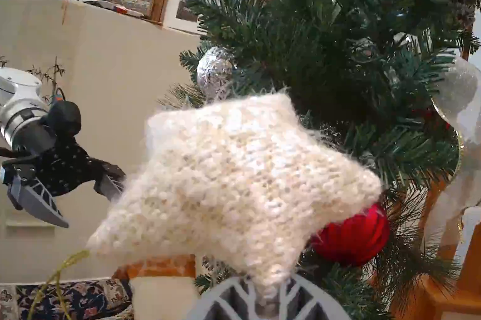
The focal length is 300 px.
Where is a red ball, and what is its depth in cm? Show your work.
Location: (356, 240)
Opposite edges: (320, 255), (389, 225)
Span in pixels = √((389 - 320)² + (255 - 225)²) = 75 px
Actual span ≈ 6.6 cm
Depth = focal length · actual span / span in pixels = 300 · 6.6 / 75 = 26.4 cm
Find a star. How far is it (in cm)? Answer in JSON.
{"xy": [236, 184], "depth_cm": 11.4}
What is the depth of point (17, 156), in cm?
32.9
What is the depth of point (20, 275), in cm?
135.4
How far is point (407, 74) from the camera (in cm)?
25.3
